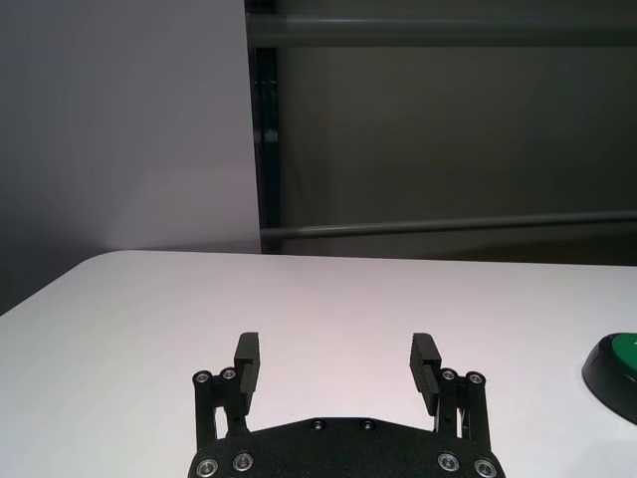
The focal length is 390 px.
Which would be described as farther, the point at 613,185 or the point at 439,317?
the point at 613,185

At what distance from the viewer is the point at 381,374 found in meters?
0.325

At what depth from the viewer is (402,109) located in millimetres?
879

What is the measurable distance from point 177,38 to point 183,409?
42.3 centimetres

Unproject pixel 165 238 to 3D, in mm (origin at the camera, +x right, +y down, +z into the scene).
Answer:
(-223, 0, 581)

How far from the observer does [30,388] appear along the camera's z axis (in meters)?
0.315

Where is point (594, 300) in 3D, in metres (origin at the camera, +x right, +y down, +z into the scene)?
(0.315, 0.070, 0.435)

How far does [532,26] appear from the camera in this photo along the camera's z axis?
664mm

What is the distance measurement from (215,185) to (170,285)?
0.513 feet

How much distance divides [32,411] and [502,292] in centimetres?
46.8

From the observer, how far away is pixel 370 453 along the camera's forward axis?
100mm

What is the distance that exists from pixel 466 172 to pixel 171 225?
0.696 meters

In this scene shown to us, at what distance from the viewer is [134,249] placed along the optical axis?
1.916 feet

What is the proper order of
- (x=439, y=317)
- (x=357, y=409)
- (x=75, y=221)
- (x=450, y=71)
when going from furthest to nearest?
(x=450, y=71)
(x=75, y=221)
(x=439, y=317)
(x=357, y=409)

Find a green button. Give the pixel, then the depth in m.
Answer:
[616,363], 0.290 m

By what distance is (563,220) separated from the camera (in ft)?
2.569

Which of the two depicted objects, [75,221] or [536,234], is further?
[536,234]

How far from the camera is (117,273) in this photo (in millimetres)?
510
